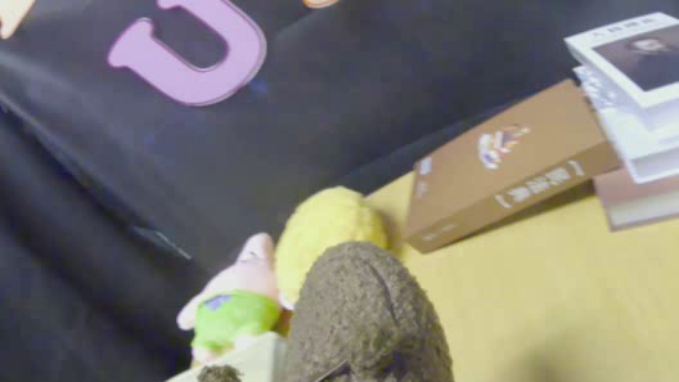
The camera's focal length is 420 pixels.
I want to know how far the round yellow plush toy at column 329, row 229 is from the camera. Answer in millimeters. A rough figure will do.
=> Its depth is about 518 mm.
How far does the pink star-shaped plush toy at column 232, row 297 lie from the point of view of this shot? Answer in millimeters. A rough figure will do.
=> Roughly 584 mm from the viewpoint.
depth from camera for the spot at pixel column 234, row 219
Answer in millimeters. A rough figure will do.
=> Maybe 994 mm.
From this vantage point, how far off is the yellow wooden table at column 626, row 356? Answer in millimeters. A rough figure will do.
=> Roughly 252 mm from the viewpoint.
